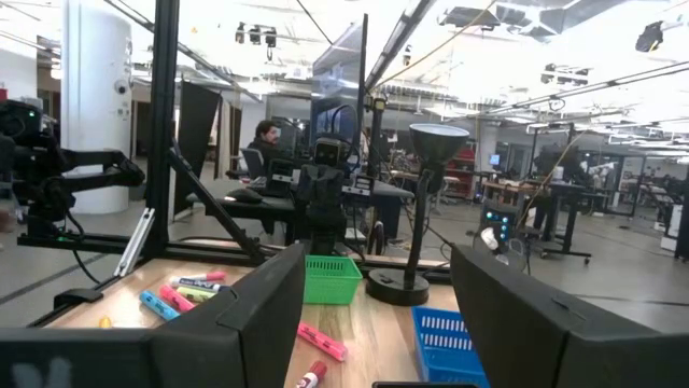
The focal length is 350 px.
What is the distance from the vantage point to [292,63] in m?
4.795

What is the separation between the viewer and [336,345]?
1.547ft

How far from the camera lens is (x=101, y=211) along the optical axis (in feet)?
12.700

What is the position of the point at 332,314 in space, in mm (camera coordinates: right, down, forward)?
(-22, 199, 587)

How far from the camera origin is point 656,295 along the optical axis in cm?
330.8

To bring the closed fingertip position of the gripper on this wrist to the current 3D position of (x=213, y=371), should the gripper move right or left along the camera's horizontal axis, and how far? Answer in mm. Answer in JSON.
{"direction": "left", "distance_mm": 29}

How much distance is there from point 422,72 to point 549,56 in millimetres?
1625

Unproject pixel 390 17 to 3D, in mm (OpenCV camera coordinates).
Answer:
(472, -1855, 3637)

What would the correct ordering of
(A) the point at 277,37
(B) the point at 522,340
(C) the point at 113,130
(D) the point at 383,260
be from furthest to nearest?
1. (A) the point at 277,37
2. (C) the point at 113,130
3. (D) the point at 383,260
4. (B) the point at 522,340

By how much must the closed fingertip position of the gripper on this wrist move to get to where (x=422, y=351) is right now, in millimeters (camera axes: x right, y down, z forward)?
(83, 171, 313)

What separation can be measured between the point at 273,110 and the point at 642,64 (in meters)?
4.812

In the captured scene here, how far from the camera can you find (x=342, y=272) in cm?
70.8

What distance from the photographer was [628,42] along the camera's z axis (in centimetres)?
425.9

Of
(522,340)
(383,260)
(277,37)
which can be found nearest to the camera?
(522,340)

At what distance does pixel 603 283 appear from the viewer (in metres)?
3.485

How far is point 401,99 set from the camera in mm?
4595

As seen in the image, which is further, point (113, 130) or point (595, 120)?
point (595, 120)

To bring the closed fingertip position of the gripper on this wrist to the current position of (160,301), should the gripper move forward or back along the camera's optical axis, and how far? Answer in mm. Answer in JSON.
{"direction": "forward", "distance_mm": 415}

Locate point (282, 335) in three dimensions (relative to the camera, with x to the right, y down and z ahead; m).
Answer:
(-0.014, 0.032, 0.081)

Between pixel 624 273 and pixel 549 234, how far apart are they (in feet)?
2.759

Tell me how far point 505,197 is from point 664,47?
8.627ft

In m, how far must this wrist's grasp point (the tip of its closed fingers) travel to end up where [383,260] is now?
0.774

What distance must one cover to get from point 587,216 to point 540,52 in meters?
2.364

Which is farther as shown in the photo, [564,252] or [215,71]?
[215,71]

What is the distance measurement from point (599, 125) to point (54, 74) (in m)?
7.035

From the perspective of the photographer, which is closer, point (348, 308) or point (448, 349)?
point (448, 349)

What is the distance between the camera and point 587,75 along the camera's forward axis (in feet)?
14.666
